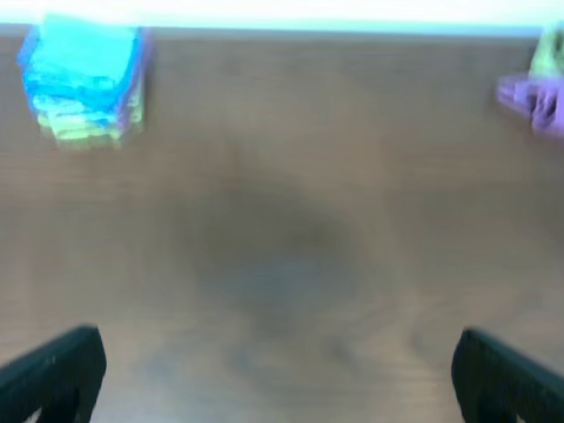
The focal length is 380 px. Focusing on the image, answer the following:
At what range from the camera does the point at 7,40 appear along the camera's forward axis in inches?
23.78

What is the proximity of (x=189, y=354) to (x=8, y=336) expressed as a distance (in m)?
0.192

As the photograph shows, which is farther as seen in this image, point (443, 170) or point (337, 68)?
point (337, 68)

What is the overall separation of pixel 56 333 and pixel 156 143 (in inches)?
10.80

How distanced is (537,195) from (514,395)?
2.028 ft

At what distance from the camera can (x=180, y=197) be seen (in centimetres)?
50.4

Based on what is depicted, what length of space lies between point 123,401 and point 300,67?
55.5 cm

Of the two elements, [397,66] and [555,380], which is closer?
[555,380]

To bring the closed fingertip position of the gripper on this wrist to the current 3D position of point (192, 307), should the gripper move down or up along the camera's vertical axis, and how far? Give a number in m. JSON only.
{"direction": "down", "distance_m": 0.076}

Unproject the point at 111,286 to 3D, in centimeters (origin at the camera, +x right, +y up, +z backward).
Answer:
(-19.8, -8.6, -43.6)

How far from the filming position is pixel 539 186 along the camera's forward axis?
0.593 m

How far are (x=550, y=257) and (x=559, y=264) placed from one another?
14mm

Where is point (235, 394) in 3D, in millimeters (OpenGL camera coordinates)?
(-49, -192, -397)

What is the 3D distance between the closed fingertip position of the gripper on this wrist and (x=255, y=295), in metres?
0.364

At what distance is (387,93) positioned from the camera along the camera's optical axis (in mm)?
653

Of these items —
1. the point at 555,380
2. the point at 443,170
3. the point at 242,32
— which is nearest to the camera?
the point at 555,380

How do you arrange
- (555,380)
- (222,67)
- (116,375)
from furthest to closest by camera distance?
1. (222,67)
2. (116,375)
3. (555,380)

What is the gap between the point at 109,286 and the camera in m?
0.436

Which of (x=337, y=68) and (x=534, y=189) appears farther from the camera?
(x=337, y=68)

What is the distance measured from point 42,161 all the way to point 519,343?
653 millimetres

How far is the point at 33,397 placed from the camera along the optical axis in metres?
0.068

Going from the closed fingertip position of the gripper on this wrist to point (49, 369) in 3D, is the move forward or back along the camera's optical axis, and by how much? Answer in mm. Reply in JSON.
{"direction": "back", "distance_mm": 22}

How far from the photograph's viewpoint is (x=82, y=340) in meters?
0.085

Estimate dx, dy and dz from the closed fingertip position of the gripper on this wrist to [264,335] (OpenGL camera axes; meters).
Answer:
(-0.017, -0.106, -0.336)

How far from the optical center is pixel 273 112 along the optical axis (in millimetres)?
599

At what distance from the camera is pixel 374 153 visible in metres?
0.584

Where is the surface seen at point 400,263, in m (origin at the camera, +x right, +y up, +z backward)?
(0.152, -0.068, -0.496)
